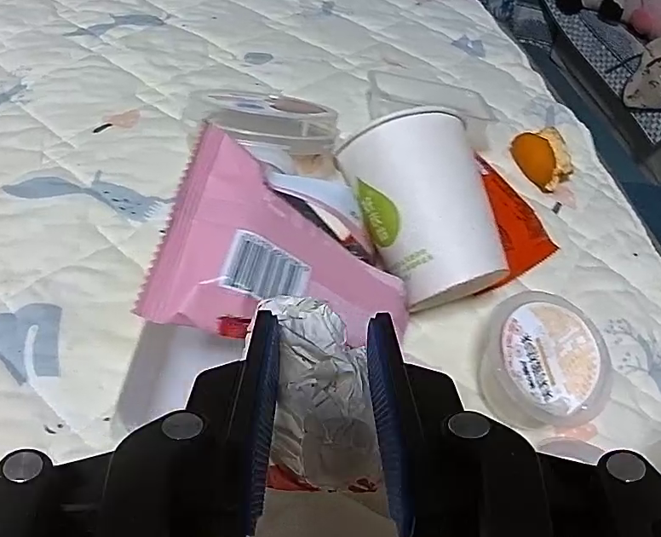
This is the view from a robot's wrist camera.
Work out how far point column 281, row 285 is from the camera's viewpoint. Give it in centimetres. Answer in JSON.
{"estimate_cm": 18.0}
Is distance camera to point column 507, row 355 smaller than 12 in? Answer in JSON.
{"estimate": true}
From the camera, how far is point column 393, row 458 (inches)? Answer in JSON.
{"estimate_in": 3.1}
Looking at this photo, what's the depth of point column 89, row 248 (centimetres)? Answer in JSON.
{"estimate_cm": 24.4}
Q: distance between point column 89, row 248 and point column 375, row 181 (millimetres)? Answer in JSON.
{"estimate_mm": 144}
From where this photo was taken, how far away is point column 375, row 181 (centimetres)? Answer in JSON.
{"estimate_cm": 23.5}
